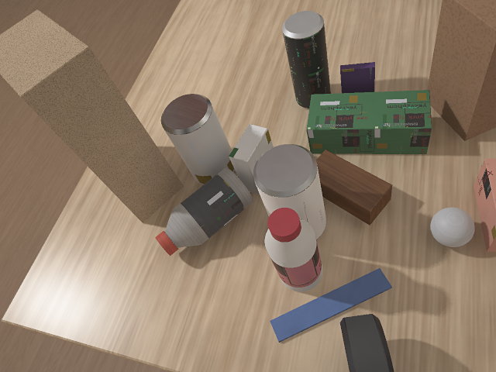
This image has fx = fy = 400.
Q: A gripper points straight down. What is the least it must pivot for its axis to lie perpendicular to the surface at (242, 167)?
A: about 90°
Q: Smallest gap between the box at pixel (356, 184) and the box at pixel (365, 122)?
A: about 18 mm
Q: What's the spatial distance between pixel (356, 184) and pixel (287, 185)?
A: about 122 mm
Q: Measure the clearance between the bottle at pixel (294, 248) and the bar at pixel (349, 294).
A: about 13 mm
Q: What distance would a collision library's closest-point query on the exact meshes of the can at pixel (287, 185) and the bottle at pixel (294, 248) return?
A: about 4 mm
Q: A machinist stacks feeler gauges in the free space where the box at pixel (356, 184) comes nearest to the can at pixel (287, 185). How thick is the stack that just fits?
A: about 13 mm
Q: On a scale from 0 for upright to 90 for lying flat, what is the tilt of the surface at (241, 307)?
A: about 90°
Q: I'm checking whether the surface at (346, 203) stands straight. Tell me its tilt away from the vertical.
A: about 1°
